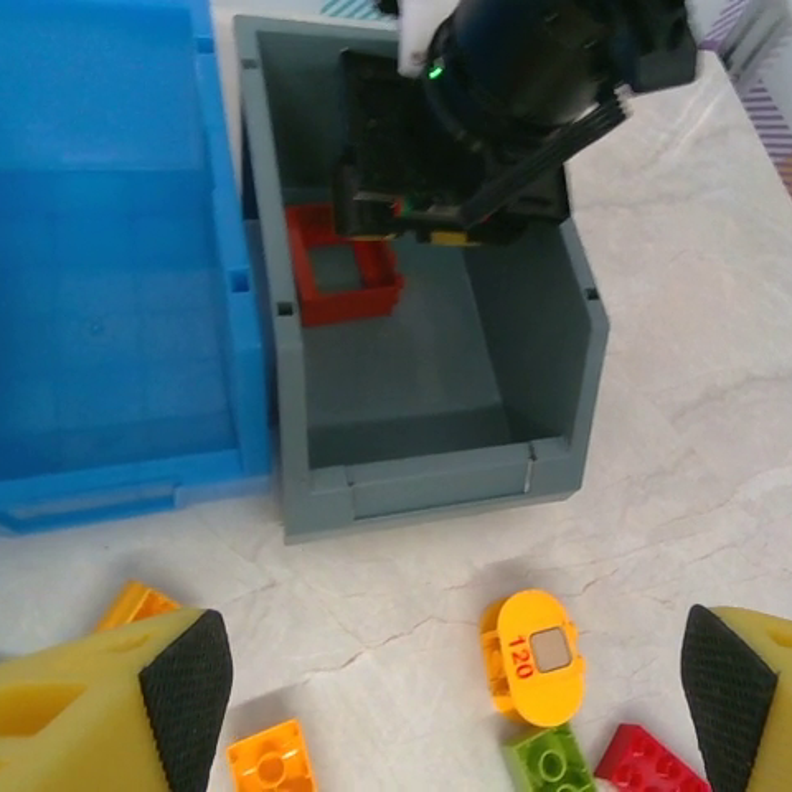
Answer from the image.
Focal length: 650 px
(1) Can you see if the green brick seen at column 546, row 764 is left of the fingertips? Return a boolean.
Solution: False
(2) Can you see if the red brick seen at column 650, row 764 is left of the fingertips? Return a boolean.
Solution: False
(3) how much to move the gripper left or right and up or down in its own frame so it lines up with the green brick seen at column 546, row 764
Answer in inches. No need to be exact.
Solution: It's 2 in right and 9 in down.
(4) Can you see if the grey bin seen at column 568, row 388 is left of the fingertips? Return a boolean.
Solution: False
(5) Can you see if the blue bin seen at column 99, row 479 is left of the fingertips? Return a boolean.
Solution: True
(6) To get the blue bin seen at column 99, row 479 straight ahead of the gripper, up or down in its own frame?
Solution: Go down.
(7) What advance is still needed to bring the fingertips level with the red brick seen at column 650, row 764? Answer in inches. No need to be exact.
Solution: 5 in along the approach axis.
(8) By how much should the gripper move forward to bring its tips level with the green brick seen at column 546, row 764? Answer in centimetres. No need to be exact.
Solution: The green brick seen at column 546, row 764: 13 cm.
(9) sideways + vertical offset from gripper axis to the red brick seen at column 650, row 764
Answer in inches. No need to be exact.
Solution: Go 4 in right and 9 in down.
